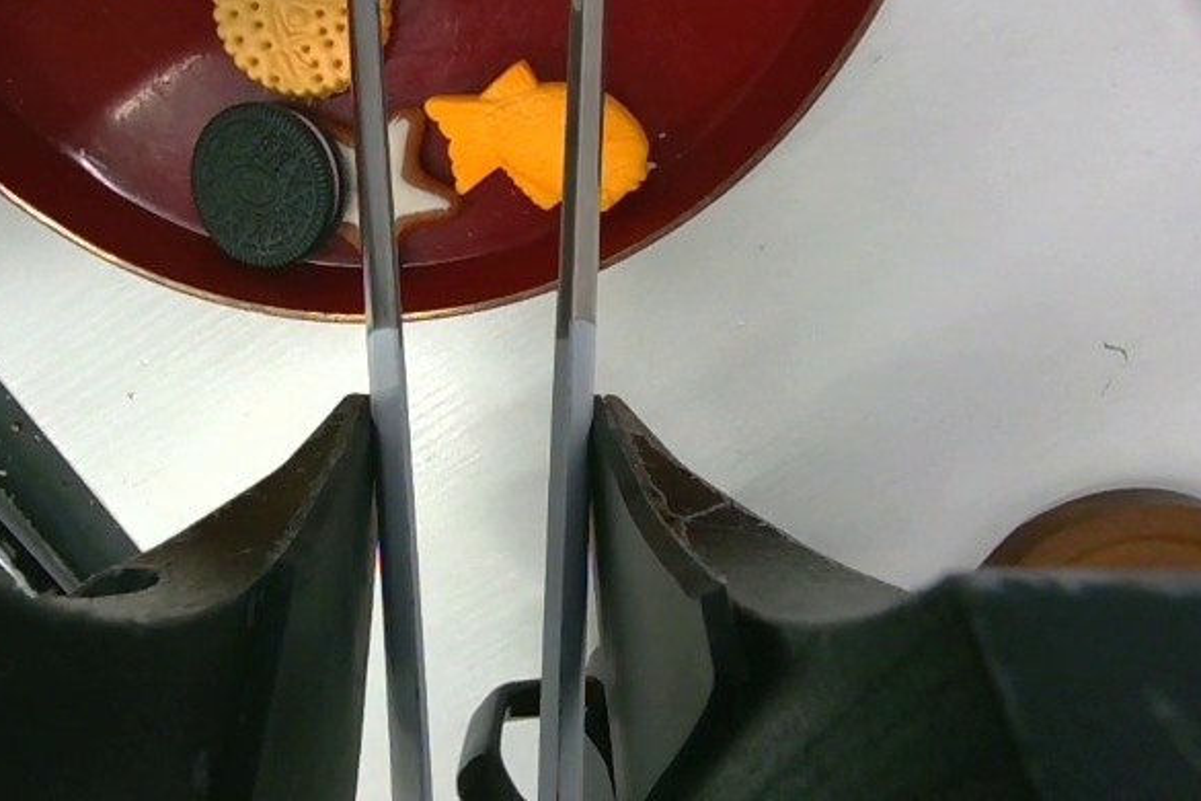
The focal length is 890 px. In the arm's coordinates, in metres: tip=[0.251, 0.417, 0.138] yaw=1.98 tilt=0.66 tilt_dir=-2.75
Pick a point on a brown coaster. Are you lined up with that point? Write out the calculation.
Brown coaster: at (1130, 528)
Going straight down, the gripper lands at: (485, 287)
Offset right in the picture ~ 0.208 m
Offset up in the picture ~ -0.083 m
Picture right, in the arm's axes = (cos(yaw), sin(yaw)) = (cos(1.98), sin(1.98)) = (-0.398, 0.917)
Picture up, in the arm's axes = (-sin(yaw), cos(yaw)) = (-0.917, -0.398)
Move = offset right * picture right + offset up * picture up = 0.208 * (-0.398, 0.917) + (-0.083) * (-0.917, -0.398) = (-0.007, 0.224) m
Goal = tip + move = (0.251, 0.417) + (-0.007, 0.224) = (0.244, 0.641) m
Length of the move = sqrt((-0.007)**2 + 0.224**2) = 0.224 m
Lined up (within 0.02 m)? 0.224 >= 0.02, so no
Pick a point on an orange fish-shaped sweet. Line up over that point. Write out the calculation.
Orange fish-shaped sweet: at (501, 124)
Going straight down, the gripper lands at: (485, 287)
Offset right in the picture ~ 0.005 m
Offset up in the picture ~ 0.045 m
Picture right, in the arm's axes = (cos(yaw), sin(yaw)) = (cos(1.98), sin(1.98)) = (-0.398, 0.917)
Picture up, in the arm's axes = (-sin(yaw), cos(yaw)) = (-0.917, -0.398)
Move = offset right * picture right + offset up * picture up = 0.005 * (-0.398, 0.917) + 0.045 * (-0.917, -0.398) = (-0.043, -0.013) m
Goal = tip + move = (0.251, 0.417) + (-0.043, -0.013) = (0.208, 0.404) m
Length of the move = sqrt((-0.043)**2 + (-0.013)**2) = 0.045 m
Already lined up (within 0.02 m)? 0.045 >= 0.02, so no
